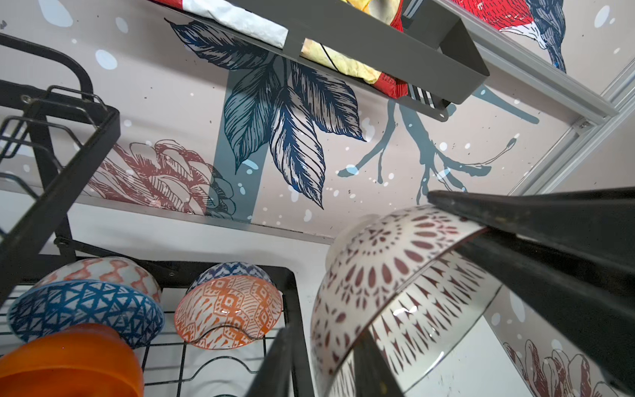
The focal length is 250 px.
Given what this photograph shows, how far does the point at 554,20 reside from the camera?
1.258 ft

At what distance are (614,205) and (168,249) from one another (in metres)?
0.462

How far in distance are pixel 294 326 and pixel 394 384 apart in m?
0.290

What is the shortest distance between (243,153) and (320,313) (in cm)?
39.1

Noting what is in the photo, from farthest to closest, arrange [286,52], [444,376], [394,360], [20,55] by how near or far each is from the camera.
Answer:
[444,376] > [20,55] > [286,52] > [394,360]

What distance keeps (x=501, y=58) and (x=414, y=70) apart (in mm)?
228

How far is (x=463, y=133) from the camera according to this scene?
0.488 meters

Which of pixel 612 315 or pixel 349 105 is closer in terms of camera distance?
pixel 612 315

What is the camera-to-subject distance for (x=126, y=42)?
1.094 feet

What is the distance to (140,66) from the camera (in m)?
0.353

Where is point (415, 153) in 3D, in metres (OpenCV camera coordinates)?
(0.195, -0.085, 0.502)

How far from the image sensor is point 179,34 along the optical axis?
1.109 feet

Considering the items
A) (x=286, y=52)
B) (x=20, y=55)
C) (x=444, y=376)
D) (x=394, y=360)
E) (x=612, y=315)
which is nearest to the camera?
(x=612, y=315)

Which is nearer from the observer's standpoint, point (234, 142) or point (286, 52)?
point (286, 52)

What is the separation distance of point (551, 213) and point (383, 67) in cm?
20.4

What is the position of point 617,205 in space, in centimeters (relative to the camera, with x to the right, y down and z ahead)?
(7.6, 0.2, 6.3)

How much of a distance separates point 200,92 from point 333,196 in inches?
11.72

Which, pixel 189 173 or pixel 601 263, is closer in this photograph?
pixel 601 263

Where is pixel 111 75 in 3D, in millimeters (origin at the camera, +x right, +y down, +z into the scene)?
(-284, -160, 353)

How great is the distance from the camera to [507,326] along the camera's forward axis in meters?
0.579

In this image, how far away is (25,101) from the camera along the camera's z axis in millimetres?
176

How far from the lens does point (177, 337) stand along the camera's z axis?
304 mm

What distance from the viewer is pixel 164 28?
1.089 feet
